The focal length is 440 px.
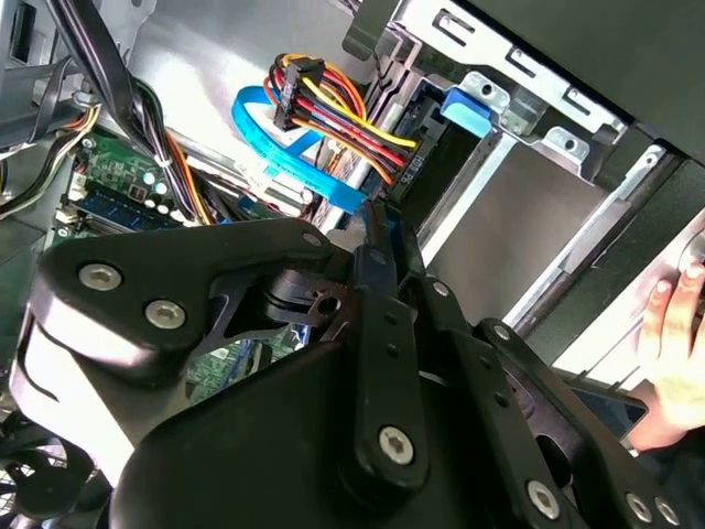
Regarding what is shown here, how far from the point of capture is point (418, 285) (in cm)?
12.6

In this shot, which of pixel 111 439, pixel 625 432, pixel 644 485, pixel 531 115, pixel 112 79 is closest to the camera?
pixel 111 439

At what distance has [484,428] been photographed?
79mm

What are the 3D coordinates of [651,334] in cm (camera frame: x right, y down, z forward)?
(25.2, 6.2, 36.3)

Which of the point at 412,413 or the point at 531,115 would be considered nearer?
the point at 412,413

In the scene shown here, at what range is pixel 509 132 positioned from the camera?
148 mm

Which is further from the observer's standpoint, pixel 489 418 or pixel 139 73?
pixel 139 73

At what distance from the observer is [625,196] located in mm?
148

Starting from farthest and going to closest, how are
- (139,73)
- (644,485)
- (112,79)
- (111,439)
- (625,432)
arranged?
(625,432), (139,73), (112,79), (644,485), (111,439)

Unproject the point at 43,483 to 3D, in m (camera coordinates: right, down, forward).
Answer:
(-0.216, 0.156, 0.302)

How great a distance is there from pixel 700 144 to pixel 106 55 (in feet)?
0.686

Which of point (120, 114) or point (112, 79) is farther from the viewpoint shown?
point (120, 114)

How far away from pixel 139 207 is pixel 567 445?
28.7 centimetres

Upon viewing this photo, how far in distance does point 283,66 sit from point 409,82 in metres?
0.047

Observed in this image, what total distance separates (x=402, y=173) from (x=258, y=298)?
70 millimetres

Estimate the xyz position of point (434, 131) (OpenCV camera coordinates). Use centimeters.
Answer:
(2.9, -4.5, 15.1)

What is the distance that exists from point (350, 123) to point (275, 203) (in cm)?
11.9

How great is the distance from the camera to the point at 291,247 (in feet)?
0.354

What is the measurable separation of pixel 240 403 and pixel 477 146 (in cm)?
12.2

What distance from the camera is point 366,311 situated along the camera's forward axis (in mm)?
94

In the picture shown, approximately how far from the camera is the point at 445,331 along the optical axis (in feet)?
0.354

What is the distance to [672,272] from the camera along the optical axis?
0.359 meters

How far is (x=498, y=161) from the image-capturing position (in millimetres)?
154
